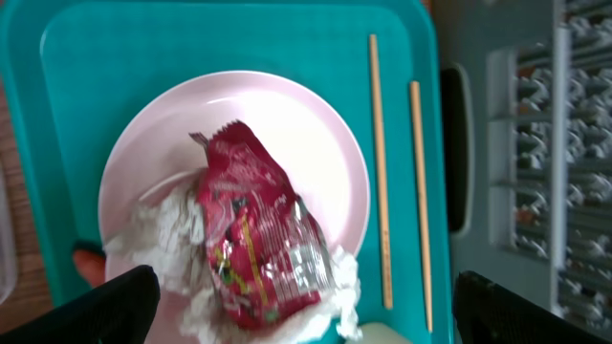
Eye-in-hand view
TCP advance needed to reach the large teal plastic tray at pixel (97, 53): 0.141 metres
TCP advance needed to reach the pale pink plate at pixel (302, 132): 0.156 metres
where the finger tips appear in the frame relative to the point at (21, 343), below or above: above
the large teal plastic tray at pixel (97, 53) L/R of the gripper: left
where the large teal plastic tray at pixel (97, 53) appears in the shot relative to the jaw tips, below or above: above
